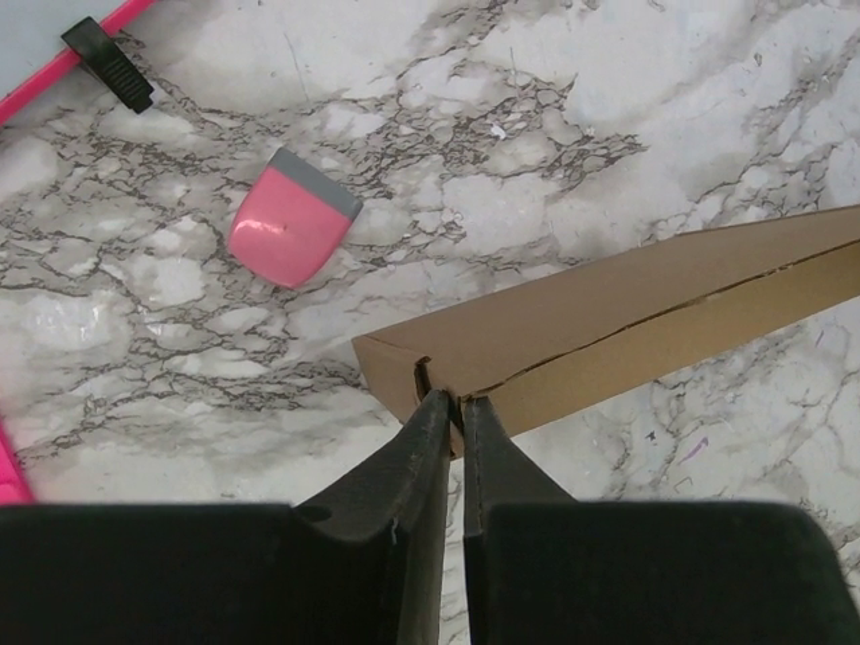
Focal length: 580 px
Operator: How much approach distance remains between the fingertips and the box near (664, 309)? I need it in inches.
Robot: 1.6 in
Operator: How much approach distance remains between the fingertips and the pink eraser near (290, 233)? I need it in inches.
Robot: 4.4 in
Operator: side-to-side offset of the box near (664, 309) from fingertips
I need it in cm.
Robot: 6.4 cm to the right
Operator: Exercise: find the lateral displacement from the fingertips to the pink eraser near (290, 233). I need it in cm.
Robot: 7.6 cm to the left
